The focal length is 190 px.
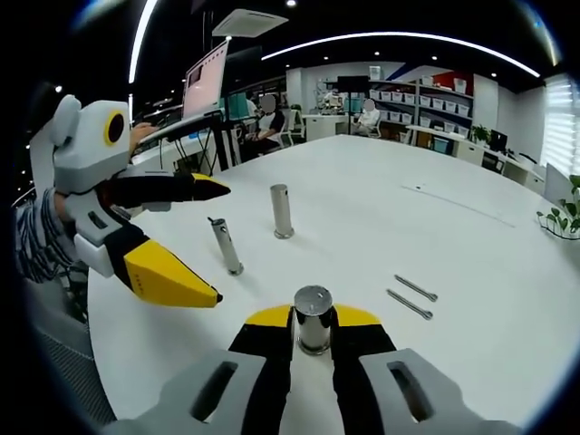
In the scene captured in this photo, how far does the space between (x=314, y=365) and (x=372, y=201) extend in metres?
0.26

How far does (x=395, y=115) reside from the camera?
12.476 feet

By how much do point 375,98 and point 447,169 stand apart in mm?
4749

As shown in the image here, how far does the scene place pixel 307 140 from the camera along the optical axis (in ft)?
10.61

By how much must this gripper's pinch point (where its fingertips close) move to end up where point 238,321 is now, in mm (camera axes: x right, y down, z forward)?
(-58, 24, 17)

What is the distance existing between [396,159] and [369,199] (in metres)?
0.34

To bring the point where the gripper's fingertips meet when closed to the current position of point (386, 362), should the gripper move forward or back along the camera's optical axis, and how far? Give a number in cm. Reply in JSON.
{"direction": "back", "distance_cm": 7.6}

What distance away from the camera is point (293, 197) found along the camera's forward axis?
334mm

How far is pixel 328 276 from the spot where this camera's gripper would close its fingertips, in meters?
0.06

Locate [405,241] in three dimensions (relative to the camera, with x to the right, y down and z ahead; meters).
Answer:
(0.131, 0.025, 0.218)

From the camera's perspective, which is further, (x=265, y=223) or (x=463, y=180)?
(x=463, y=180)

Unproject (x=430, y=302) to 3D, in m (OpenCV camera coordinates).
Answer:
(0.122, 0.076, 0.140)

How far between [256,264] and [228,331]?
83 mm

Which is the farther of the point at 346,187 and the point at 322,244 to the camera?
the point at 346,187

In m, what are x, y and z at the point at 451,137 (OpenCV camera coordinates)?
(2.159, -1.221, 1.936)

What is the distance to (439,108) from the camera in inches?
117.69

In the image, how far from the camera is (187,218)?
0.29 m

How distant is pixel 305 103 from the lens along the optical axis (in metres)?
4.99

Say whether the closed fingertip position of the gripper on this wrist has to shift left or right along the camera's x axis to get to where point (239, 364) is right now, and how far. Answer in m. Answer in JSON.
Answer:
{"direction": "left", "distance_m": 0.026}

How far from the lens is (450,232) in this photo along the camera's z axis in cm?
22.3

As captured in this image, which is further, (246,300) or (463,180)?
(463,180)

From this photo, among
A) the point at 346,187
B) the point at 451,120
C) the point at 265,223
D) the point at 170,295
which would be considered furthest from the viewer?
the point at 451,120

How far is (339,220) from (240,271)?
14.8cm

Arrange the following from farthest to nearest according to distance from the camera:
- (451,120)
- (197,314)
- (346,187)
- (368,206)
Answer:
(451,120) → (346,187) → (368,206) → (197,314)

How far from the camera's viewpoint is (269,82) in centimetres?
470.3

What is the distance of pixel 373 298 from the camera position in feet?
0.51

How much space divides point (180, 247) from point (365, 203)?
0.957 feet
